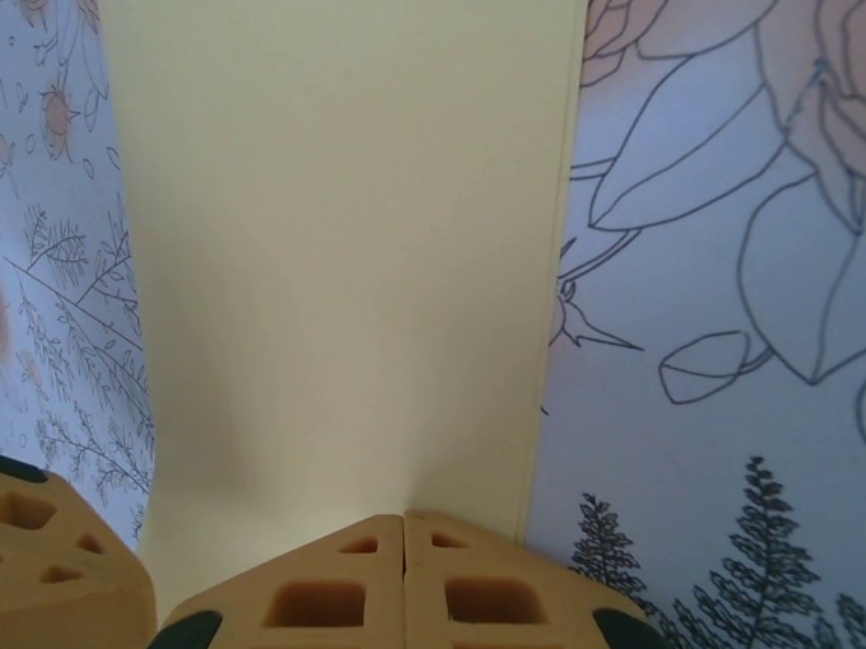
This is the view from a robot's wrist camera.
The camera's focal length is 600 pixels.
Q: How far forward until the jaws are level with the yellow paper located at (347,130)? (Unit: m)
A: 0.02
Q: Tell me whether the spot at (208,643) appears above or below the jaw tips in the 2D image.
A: below
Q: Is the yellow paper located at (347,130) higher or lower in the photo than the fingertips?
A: higher
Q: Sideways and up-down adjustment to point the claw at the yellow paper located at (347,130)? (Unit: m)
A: left 0.01 / up 0.06
